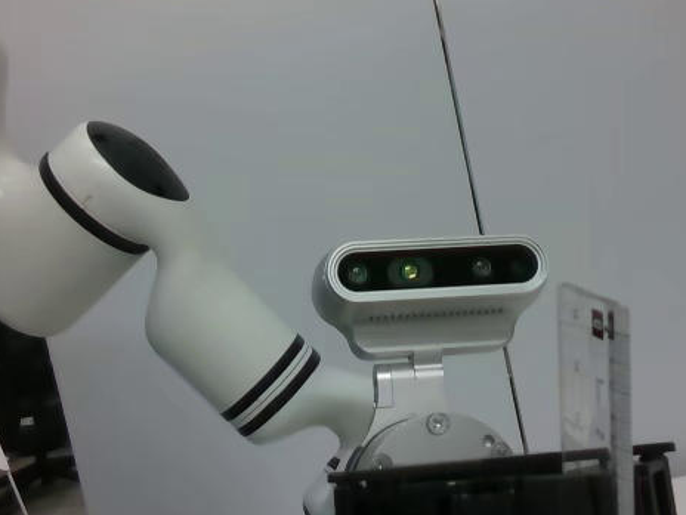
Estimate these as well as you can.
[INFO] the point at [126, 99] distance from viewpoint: 80.1 cm
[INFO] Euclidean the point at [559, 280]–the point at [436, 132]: 17.5 cm
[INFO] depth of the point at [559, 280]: 80.9 cm
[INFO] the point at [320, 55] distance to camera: 79.6 cm
